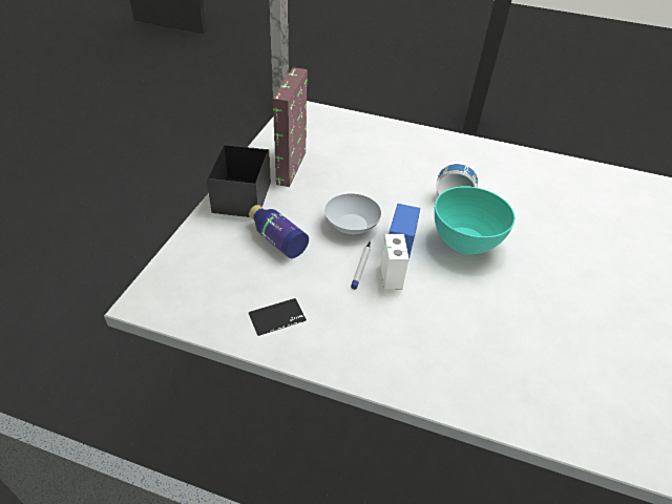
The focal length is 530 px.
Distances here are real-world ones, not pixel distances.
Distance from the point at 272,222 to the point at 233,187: 112 mm
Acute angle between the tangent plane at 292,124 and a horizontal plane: 90°
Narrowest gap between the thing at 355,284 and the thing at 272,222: 102 mm
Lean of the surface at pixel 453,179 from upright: 2°
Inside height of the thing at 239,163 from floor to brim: 84 mm
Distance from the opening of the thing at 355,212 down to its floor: 34 mm
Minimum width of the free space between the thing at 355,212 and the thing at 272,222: 58 mm
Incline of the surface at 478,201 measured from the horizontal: 75°
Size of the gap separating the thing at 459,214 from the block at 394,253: 81 mm
